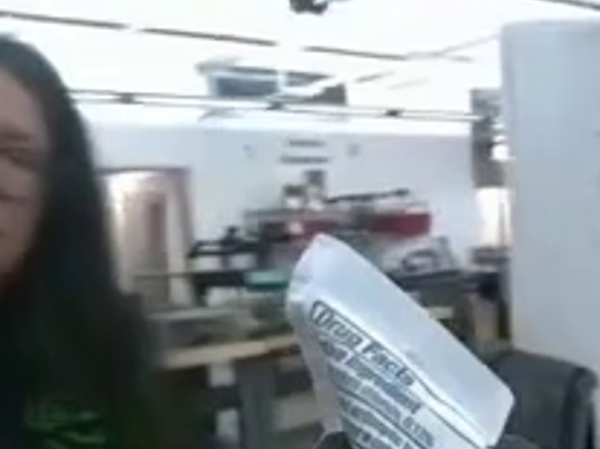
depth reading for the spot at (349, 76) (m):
4.5
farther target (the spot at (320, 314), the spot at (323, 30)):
spot at (323, 30)
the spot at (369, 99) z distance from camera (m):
4.5
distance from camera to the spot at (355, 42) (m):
4.4
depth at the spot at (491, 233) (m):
4.6
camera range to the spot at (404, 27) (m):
4.4
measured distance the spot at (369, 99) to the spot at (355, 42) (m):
0.3
